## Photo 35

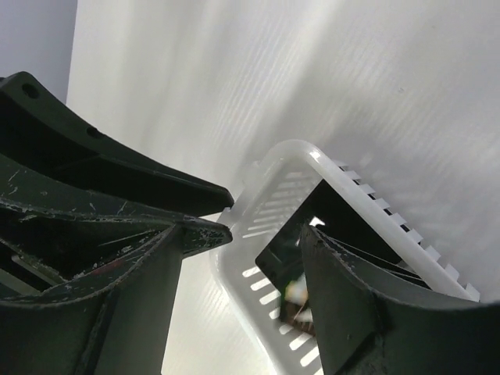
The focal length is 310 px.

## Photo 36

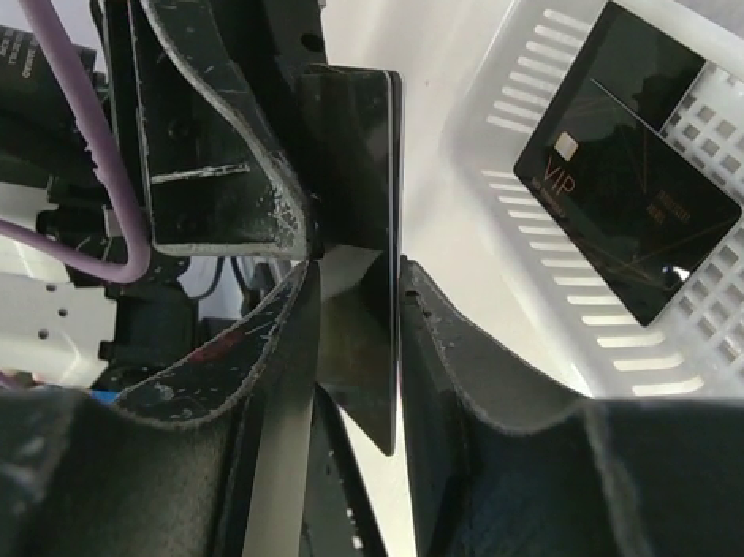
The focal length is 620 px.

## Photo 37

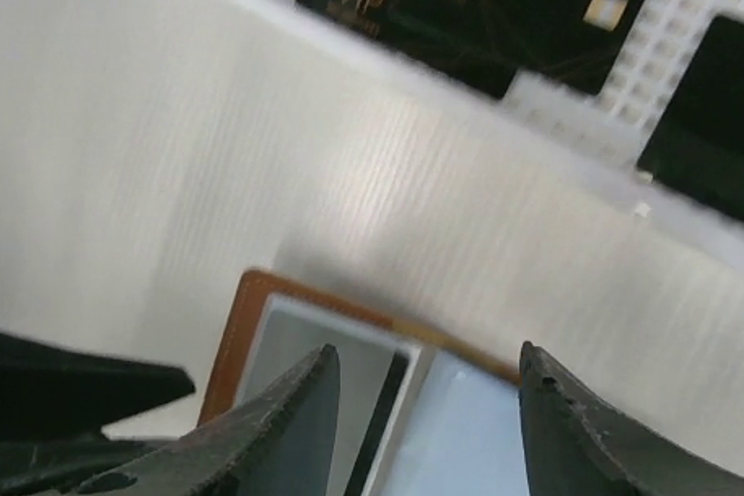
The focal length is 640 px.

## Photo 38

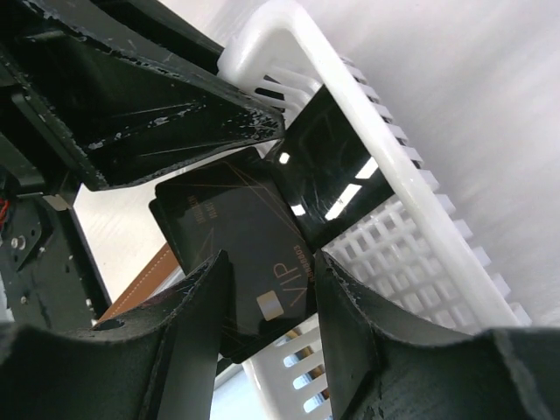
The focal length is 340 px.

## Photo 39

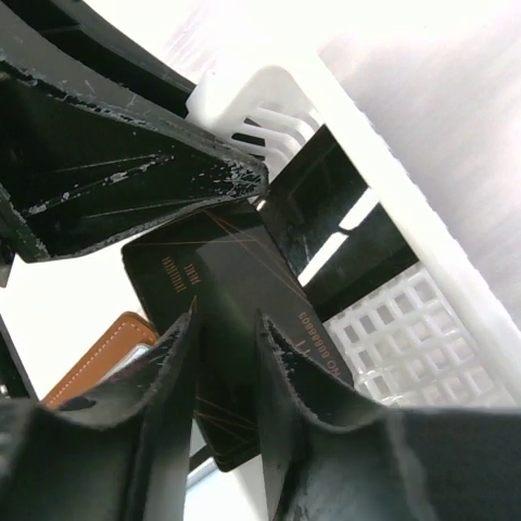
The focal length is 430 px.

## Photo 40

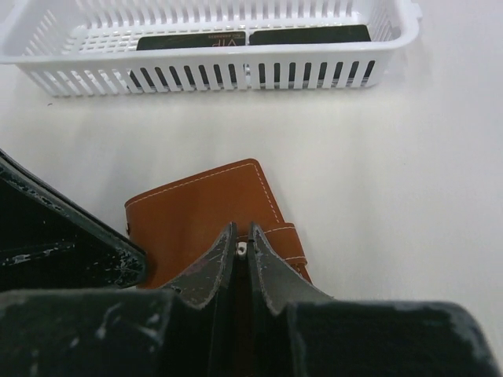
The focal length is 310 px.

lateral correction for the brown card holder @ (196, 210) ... Left
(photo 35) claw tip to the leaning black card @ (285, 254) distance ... 37 mm
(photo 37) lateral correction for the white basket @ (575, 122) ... Right 49 mm
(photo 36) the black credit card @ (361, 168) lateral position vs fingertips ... Right 1 mm
